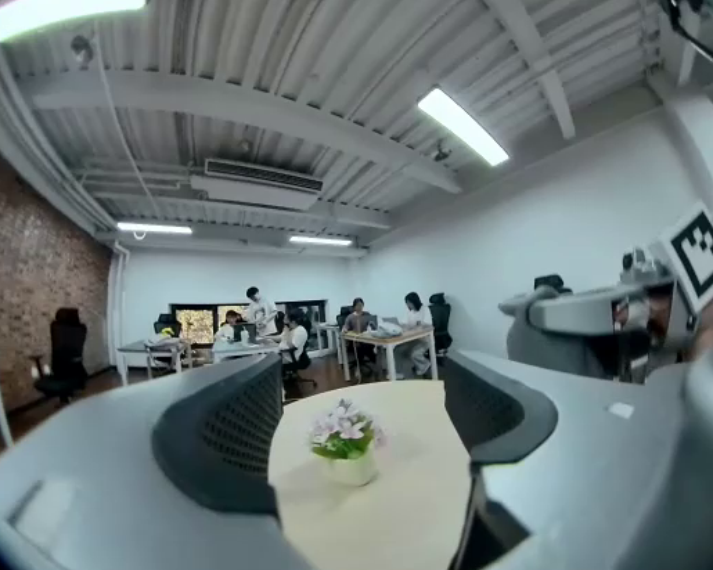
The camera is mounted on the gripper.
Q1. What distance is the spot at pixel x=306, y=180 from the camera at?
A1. About 7.8 feet from the camera.

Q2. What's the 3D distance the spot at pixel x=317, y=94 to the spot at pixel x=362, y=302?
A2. Somewhere around 9.9 feet.

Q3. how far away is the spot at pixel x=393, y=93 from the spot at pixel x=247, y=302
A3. Roughly 14.9 feet.

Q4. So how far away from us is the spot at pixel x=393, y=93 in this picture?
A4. Estimated at 4.6 feet.

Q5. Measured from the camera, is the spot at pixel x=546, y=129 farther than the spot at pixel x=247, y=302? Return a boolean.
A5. false

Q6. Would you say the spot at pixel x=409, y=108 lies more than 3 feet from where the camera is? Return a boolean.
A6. true

